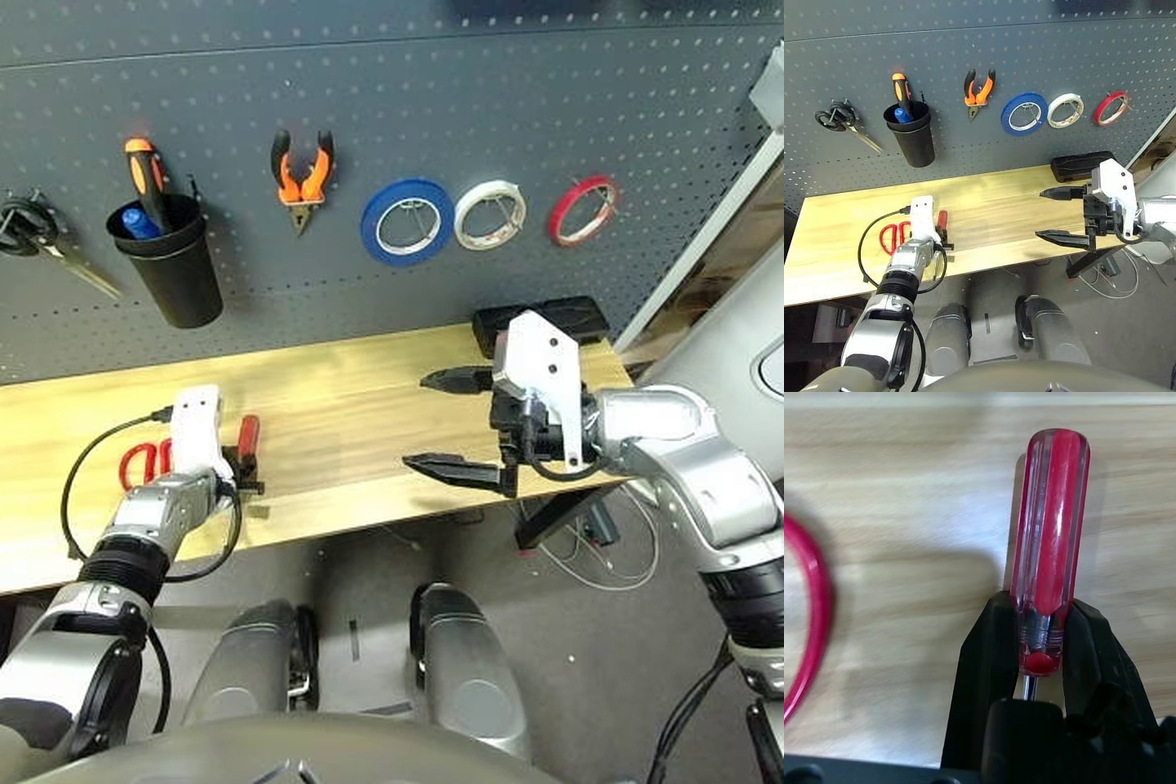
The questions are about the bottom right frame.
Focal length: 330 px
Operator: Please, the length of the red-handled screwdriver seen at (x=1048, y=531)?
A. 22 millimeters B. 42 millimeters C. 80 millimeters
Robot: C. 80 millimeters
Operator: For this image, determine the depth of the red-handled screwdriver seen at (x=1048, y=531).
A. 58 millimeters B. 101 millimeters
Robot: B. 101 millimeters
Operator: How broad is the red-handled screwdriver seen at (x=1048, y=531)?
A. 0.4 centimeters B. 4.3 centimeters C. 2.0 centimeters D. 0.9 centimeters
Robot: C. 2.0 centimeters
